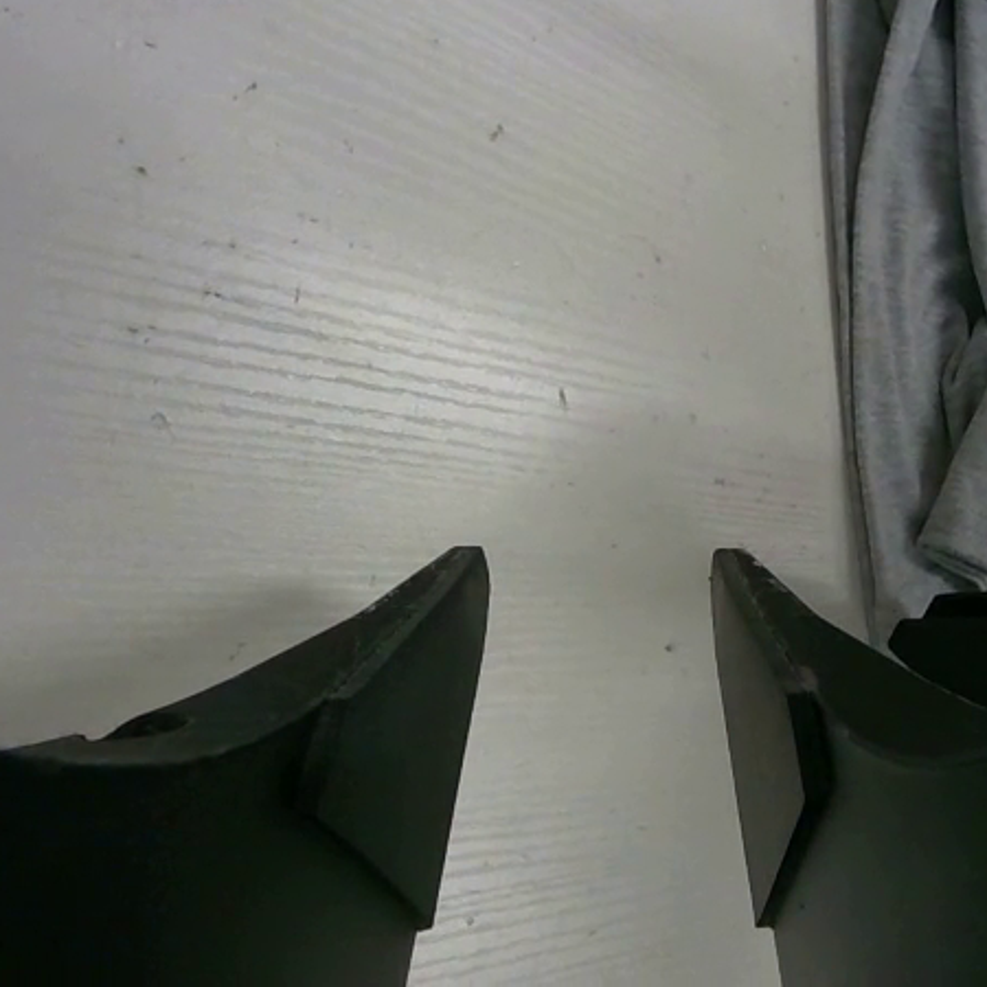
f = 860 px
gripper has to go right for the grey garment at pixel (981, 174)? yes
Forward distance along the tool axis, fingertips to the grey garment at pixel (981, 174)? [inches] 7.2 inches ahead.
